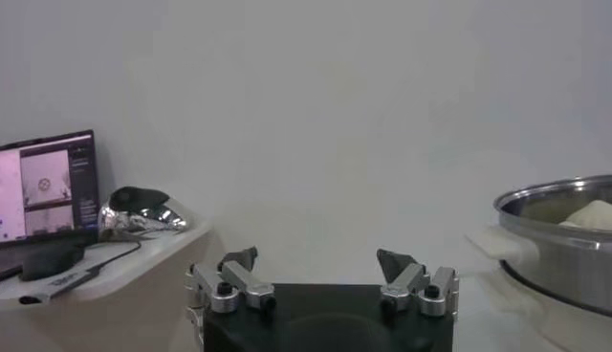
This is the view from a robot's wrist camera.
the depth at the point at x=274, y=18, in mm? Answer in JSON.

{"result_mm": 697}

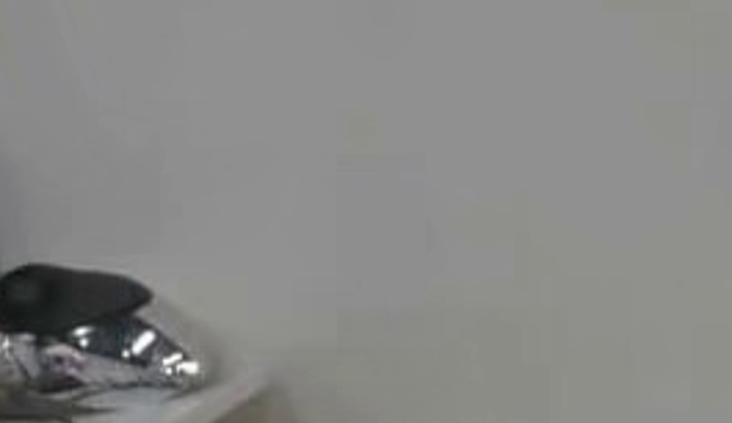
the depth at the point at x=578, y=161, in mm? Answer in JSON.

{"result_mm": 692}

